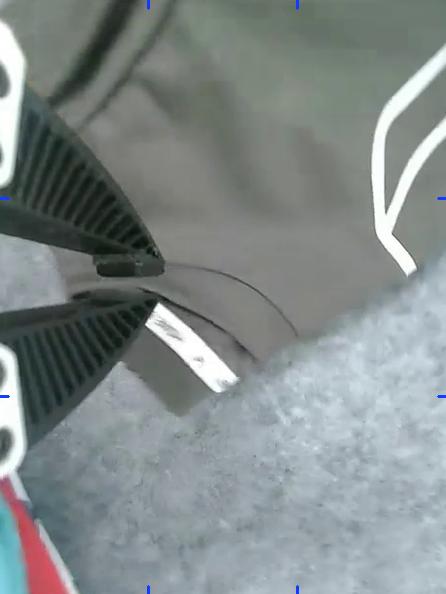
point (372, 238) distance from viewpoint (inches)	7
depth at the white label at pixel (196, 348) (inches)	8
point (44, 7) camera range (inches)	8
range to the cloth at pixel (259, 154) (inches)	7
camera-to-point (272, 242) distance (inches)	8
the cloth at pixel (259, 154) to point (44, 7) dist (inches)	5
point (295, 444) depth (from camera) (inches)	8
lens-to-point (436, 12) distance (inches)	7
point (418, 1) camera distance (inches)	7
